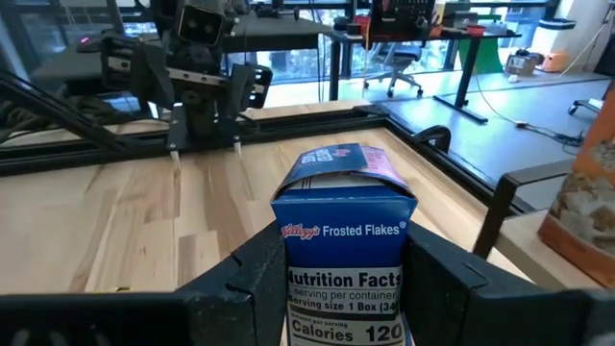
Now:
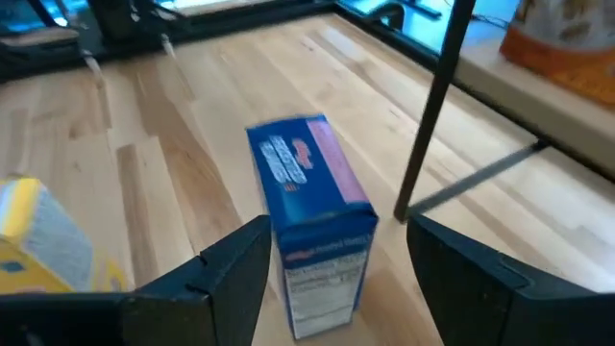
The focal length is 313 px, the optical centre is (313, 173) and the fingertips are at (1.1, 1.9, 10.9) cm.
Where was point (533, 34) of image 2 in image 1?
[569, 230]
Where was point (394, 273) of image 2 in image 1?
out of view
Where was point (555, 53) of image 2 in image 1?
[591, 251]
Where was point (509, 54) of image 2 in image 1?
[547, 240]
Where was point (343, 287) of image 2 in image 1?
out of view
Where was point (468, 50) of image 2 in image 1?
[508, 227]
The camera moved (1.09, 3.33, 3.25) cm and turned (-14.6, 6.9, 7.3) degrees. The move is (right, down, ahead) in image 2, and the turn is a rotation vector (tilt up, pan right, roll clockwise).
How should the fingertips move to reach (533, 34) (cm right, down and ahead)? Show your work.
Same point in image 1: (569, 230)
Lens distortion: small
Without the rotation = (569, 230) rotated by (14.6, -6.9, -7.3) degrees = (511, 120)
Parallax in y = 120 - 34 = 86 px
Pixels from centre = 120 - 173 = -53 px
Depth = (focal length * move down - pixels from centre * move ahead) / parallax = (313 * 3.33 - (-53) * 3.25) / 86 = (1042.29 - (-172.25)) / 86 = 1214.54 / 86 = 14.1 cm
Right of the camera: about 10.1 cm
Down from the camera: about -6.4 cm
Offset = (right, down, depth) - fingertips = (10.1, -6.4, 14.1) - (1.1, 1.9, 10.9) = (9.0, -8.3, 3.2) cm
Between the fingers? no
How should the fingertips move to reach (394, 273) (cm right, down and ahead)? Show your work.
Same point in image 1: out of view, so can't triangulate
Depth by eye: about 23.3 cm
Right of the camera = (x - centre x) * depth / focal length = (394 - 313) * 23.3 / 313 = 6.0 cm
Down from the camera = (y - centre y) * depth / focal length = (273 - 173) * 23.3 / 313 = 7.4 cm
Offset = (right, down, depth) - fingertips = (6.0, 7.4, 23.3) - (1.1, 1.9, 10.9) = (4.9, 5.5, 12.4) cm
Between the fingers? no
